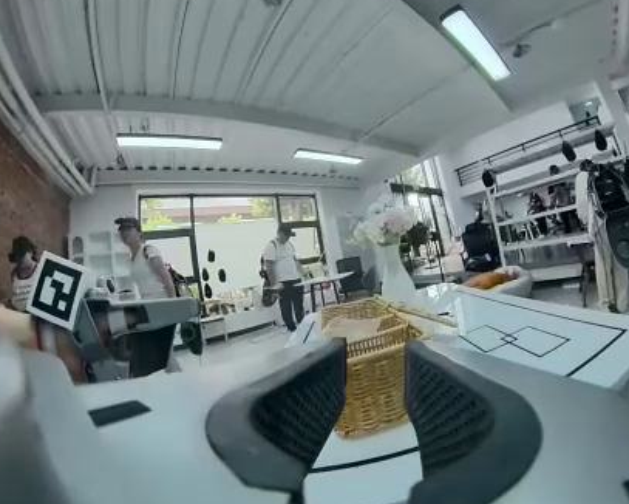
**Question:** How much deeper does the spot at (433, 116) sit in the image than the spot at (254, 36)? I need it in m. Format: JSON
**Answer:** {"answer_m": 1.35}

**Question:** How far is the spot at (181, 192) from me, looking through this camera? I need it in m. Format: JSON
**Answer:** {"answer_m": 4.08}

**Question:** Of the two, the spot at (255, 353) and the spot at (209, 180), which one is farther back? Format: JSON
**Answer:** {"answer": "spot at (209, 180)"}

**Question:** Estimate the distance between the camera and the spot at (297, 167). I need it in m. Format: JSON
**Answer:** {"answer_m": 4.56}

